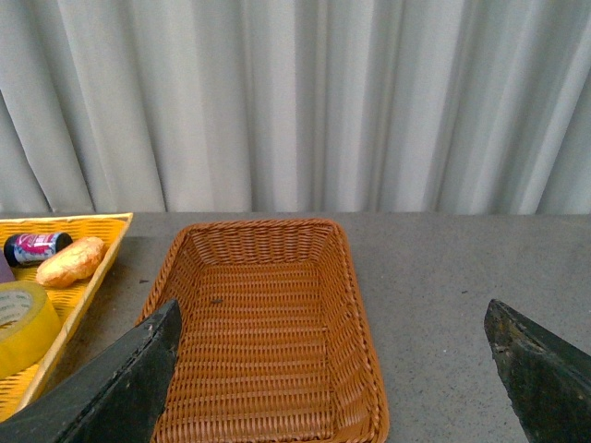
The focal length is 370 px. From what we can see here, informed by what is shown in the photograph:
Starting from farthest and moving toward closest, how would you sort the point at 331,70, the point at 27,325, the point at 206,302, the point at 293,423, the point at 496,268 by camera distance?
1. the point at 331,70
2. the point at 496,268
3. the point at 206,302
4. the point at 27,325
5. the point at 293,423

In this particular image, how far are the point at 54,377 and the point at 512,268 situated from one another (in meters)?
0.639

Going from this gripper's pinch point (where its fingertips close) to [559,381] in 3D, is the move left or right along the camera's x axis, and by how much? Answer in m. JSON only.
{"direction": "right", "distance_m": 0.046}

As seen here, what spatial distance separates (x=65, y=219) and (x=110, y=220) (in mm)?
74

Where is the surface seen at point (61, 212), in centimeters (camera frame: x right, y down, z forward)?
(-47.2, -2.7, 73.4)

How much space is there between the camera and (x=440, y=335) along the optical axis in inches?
17.85

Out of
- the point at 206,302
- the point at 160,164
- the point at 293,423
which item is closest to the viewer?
the point at 293,423

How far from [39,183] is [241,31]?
19.12 inches

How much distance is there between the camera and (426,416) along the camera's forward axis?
36.2 cm

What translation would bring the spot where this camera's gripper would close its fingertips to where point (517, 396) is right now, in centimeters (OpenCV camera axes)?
(4.5, 1.8, -1.4)

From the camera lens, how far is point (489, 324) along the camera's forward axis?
0.097 metres

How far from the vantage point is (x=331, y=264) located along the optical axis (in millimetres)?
510

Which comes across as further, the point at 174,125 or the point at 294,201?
the point at 294,201

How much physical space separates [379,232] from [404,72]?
0.281m

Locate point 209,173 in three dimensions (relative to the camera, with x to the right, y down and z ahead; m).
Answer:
(-0.161, -0.097, 0.681)

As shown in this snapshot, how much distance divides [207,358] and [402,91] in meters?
0.533

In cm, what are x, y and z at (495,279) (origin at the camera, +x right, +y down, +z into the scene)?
(30.0, 8.0, 54.9)

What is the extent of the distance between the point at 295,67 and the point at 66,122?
16.83 inches

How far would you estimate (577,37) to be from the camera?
1.850 ft

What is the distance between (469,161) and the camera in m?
0.694

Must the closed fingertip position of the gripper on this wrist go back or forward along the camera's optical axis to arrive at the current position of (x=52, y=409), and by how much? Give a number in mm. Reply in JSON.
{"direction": "back", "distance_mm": 40}

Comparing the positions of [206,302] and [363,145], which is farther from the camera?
[363,145]

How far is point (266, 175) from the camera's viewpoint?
27.90 inches

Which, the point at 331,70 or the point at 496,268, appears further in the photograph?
the point at 331,70

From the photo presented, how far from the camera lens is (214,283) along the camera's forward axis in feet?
1.711

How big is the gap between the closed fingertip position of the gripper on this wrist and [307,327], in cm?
36.3

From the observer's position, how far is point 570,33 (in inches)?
22.51
